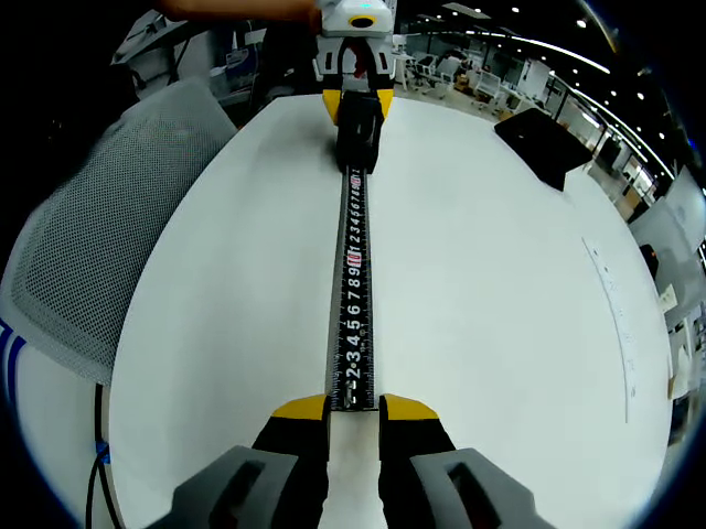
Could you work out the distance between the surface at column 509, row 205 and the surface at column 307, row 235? They're about 9.8 in apart.
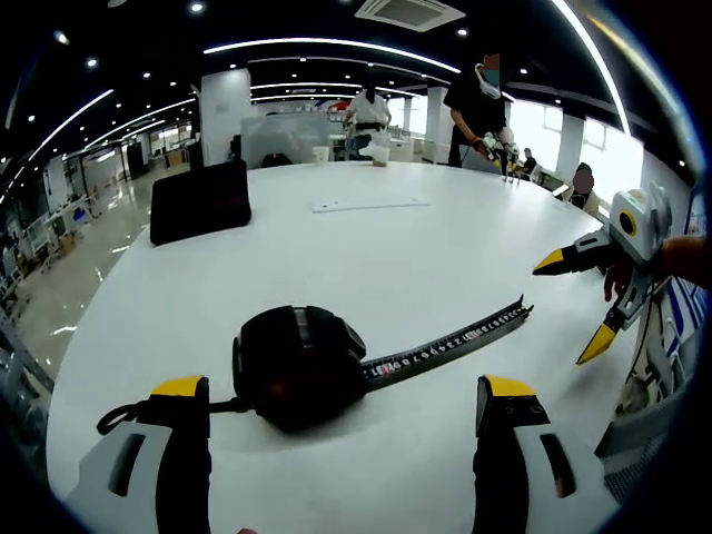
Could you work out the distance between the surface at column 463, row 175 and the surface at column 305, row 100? They're about 245.6 in apart.
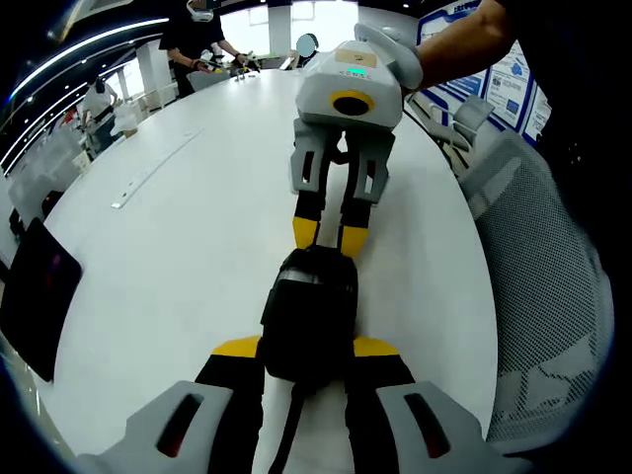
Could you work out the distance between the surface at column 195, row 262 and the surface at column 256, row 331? They're about 4.1 in apart.
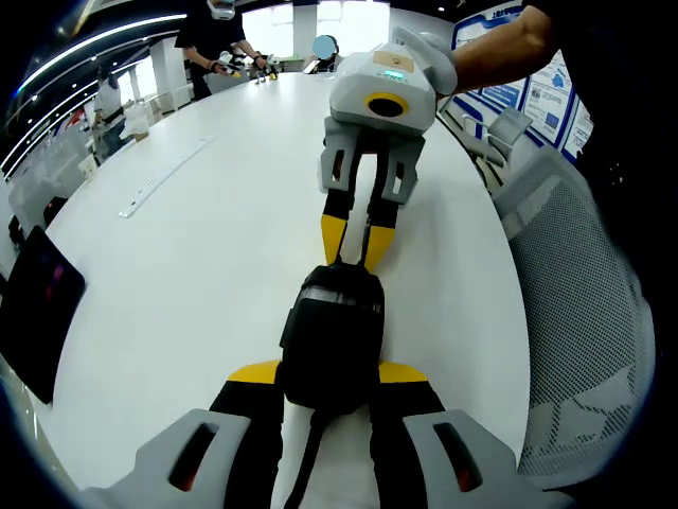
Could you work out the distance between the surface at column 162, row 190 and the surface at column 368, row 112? They're about 14.6 in apart.
